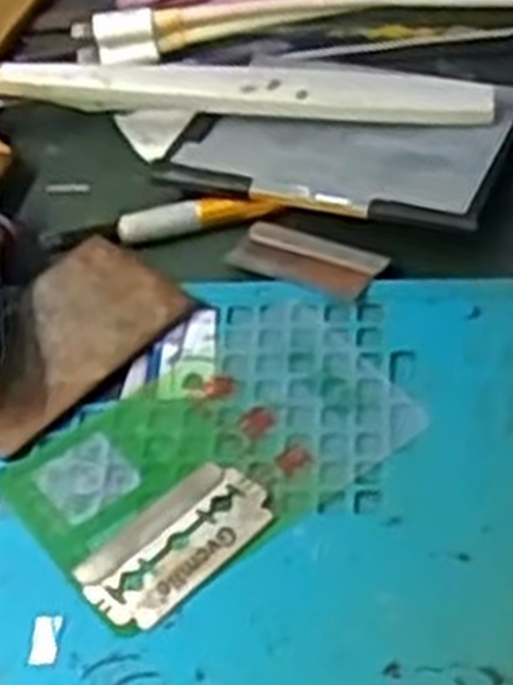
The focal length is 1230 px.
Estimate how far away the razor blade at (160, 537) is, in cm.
26.3
